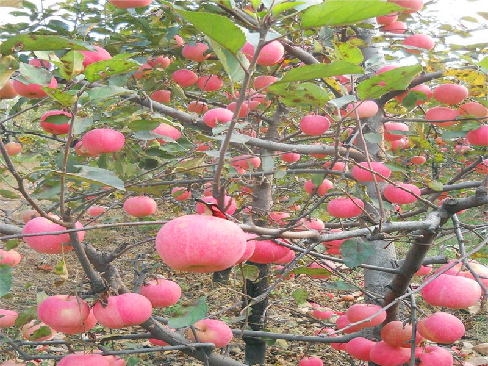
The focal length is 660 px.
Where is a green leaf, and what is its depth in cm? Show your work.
Position in the image: (319, 72)
Opposite edges: (269, 88), (360, 67)
Size in the image = √((360 - 269)² + (88 - 67)²) = 93 px
Real size ≈ 7.9 cm
Distance from the camera = focal length · real size / size in the image = 660 · 7.9 / 93 = 56.1 cm
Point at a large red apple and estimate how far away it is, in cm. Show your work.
Position in the image: (200, 243)
Opposite edges: (156, 243), (246, 244)
Size in the image = √((246 - 156)² + (244 - 243)²) = 90 px
Real size ≈ 8.4 cm
Distance from the camera = focal length · real size / size in the image = 660 · 8.4 / 90 = 61.6 cm
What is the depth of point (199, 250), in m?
0.608
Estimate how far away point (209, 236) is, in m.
0.608
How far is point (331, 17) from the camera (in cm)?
52.1
